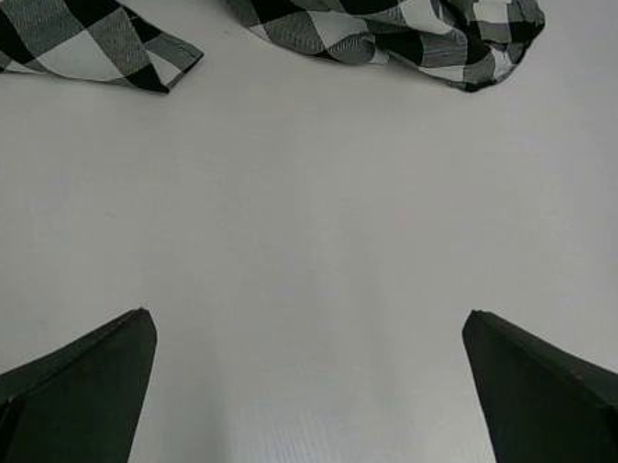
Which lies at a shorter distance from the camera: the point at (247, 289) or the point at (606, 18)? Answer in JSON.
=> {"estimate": "point at (247, 289)"}
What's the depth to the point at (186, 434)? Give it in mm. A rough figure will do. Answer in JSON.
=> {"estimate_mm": 321}
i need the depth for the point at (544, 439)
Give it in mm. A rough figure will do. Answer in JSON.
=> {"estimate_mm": 100}
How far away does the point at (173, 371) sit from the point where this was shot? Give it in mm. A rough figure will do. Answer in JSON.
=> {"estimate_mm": 335}
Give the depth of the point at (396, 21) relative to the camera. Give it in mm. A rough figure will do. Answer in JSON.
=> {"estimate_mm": 429}
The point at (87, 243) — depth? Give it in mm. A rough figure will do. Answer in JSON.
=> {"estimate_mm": 356}
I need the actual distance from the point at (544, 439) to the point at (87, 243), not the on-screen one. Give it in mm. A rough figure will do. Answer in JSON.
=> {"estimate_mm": 320}
